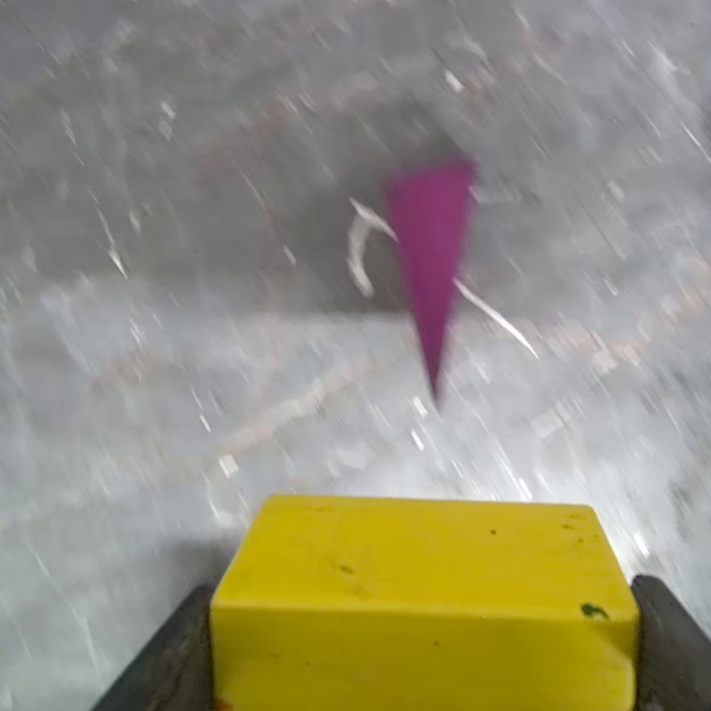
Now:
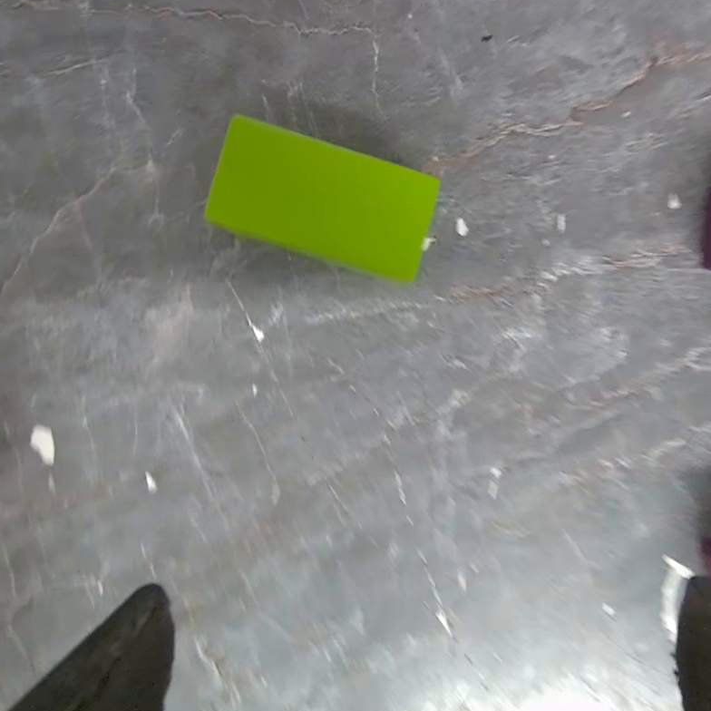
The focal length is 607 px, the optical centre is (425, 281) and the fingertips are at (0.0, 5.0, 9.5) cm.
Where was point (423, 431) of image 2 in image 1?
[91, 66]
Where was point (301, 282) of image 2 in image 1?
out of view
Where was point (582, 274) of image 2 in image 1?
out of view
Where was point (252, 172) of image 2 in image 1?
out of view
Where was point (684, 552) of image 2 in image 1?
[372, 198]
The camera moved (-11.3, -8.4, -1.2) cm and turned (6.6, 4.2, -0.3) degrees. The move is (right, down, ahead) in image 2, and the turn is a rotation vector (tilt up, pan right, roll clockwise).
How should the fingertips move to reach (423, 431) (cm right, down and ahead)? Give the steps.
In image 1: (91, 66)
Lens distortion: small
Without the rotation = (91, 66) rotated by (-6.6, -4.2, 0.3) degrees = (44, 133)
Shift in x = 44 − 423 = -379 px
Pixels from centre = 44 − 425 = -381 px
Depth = (focal length × move right − pixels from centre × move ahead) ÷ shift = (607 × (-11.3) − (-381) × (-1.2)) ÷ (-379) = (-6859.1 − 457.2) ÷ (-379) = -7316.3 ÷ (-379) = 19.3 cm
Right of the camera ≈ -0.1 cm
Down from the camera ≈ 4.5 cm
Offset = (right, down, depth) − fingertips = (-0.1, 4.5, 19.3) − (0.0, 5.0, 9.5) = (-0.1, -0.5, 9.8) cm
Would the fingertips close on that exact spot? no
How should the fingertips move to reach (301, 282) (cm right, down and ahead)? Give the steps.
In image 1: out of view, so can't triangulate
Estimated depth ≈ 19.1 cm
Right of the camera = (x − centre x) × depth ÷ focal length = (301 − 425) × 19.1 ÷ 607 = -3.9 cm
Down from the camera = (y − centre y) × depth ÷ focal length = (282 − 281) × 19.1 ÷ 607 = 0.0 cm
Offset = (right, down, depth) − fingertips = (-3.9, 0.0, 19.1) − (0.0, 5.0, 9.5) = (-3.9, -5.0, 9.6) cm
Would the fingertips close on that exact spot? no
